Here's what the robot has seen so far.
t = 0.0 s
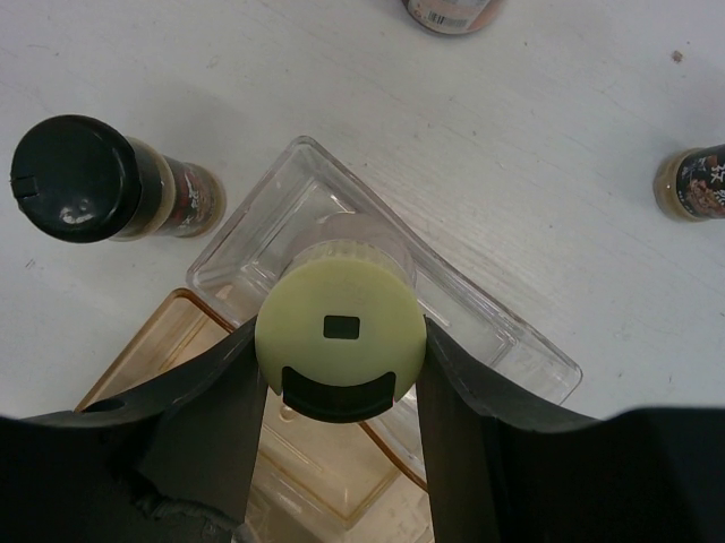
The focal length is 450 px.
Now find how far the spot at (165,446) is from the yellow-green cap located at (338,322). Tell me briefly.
Roughly 5.8 cm.
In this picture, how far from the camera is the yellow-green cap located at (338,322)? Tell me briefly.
It's about 12.0 cm away.
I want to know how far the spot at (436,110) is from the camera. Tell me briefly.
The camera is 24.1 cm from the spot at (436,110).
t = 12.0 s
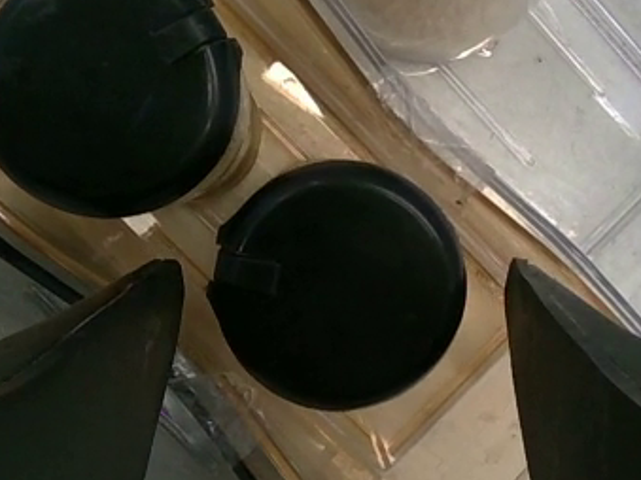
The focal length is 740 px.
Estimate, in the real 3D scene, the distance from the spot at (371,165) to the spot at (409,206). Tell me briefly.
0.9 cm or so.
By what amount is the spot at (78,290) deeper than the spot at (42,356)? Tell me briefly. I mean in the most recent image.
About 7.5 cm further away.
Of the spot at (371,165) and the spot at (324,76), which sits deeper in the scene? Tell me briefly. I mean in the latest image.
The spot at (324,76), it's more distant.
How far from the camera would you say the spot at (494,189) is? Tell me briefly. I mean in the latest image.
17.8 cm or so.
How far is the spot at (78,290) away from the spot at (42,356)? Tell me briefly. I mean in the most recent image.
My estimate is 7.8 cm.
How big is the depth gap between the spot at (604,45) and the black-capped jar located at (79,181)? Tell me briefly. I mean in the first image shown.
Around 10.1 cm, I think.
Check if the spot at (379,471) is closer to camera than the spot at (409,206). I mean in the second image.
no
